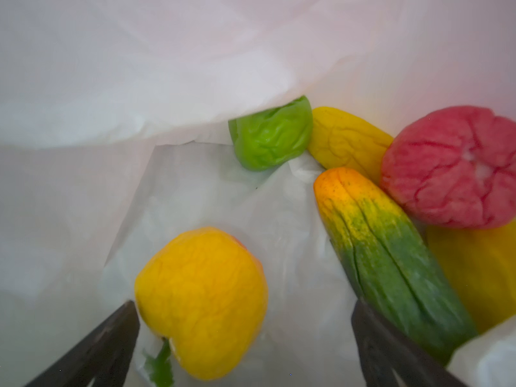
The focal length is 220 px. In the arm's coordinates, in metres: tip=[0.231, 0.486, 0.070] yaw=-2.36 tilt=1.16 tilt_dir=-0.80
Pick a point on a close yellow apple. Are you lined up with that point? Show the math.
Close yellow apple: at (199, 301)
Where the gripper would land if lowered vertically: (240, 314)
Offset right in the image ≈ -0.018 m
Offset up in the image ≈ 0.003 m
Image right, in the arm's axes = (cos(yaw), sin(yaw)) = (cos(-2.36), sin(-2.36)) = (-0.710, -0.704)
Image up, in the arm's axes = (-sin(yaw), cos(yaw)) = (0.704, -0.710)
Move = offset right × image right + offset up × image up = -0.018 × (-0.710, -0.704) + 0.003 × (0.704, -0.710) = (0.015, 0.011) m
New position = tip + move = (0.231, 0.486) + (0.015, 0.011) = (0.246, 0.497) m
Distance to move = √(0.015² + 0.011²) = 0.019 m
Lined up (within 0.02 m)? 0.019 < 0.02, so yes
